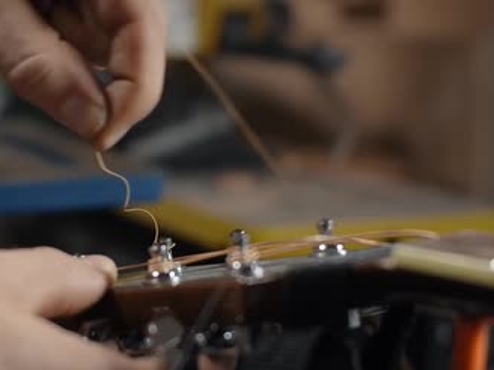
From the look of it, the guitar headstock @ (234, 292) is 0.697 meters from the camera.
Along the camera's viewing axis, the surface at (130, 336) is 0.715 meters out.
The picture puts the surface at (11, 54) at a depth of 0.791 meters.
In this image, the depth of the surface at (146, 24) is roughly 0.787 meters.
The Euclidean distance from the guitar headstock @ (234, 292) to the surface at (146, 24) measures 0.154 meters.
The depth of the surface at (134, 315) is 0.720 meters.
